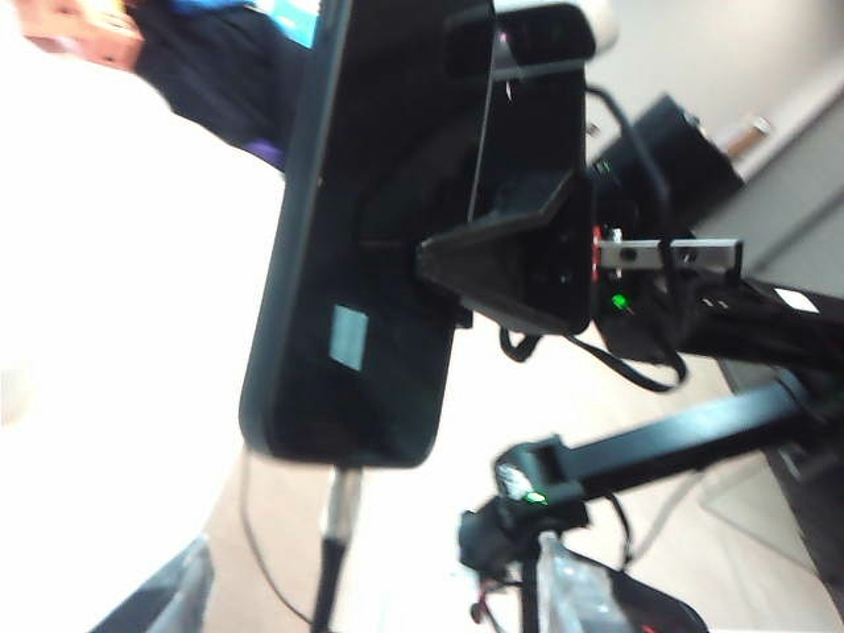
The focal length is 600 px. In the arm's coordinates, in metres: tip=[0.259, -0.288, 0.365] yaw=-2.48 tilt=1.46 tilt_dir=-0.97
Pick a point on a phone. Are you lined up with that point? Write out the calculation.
Phone: at (356, 198)
Spot straight below the gripper: below the image
Gap right in the image ≈ -0.021 m
Gap up in the image ≈ 0.091 m
Image right, in the arm's axes = (cos(yaw), sin(yaw)) = (cos(-2.48), sin(-2.48)) = (-0.789, -0.614)
Image up, in the arm's axes = (-sin(yaw), cos(yaw)) = (0.614, -0.789)
Move = gap right × image right + gap up × image up = -0.021 × (-0.789, -0.614) + 0.091 × (0.614, -0.789) = (0.072, -0.059) m
New position = tip + move = (0.259, -0.288) + (0.072, -0.059) = (0.331, -0.347) m
Distance to move = √(0.072² + (-0.059)²) = 0.093 m
Lined up (within 0.02 m)? 0.093 ≥ 0.02, so no
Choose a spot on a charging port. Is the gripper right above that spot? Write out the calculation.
Charging port: at (346, 464)
Spot straight below the gripper: below the image
Gap right in the image ≈ 0.009 m
Gap up in the image ≈ 0.054 m
Image right, in the arm's axes = (cos(yaw), sin(yaw)) = (cos(-2.48), sin(-2.48)) = (-0.789, -0.614)
Image up, in the arm's axes = (-sin(yaw), cos(yaw)) = (0.614, -0.789)
Move = gap right × image right + gap up × image up = 0.009 × (-0.789, -0.614) + 0.054 × (0.614, -0.789) = (0.026, -0.048) m
New position = tip + move = (0.259, -0.288) + (0.026, -0.048) = (0.285, -0.336) m
Distance to move = √(0.026² + (-0.048)²) = 0.055 m
Lined up (within 0.02 m)? 0.055 ≥ 0.02, so no
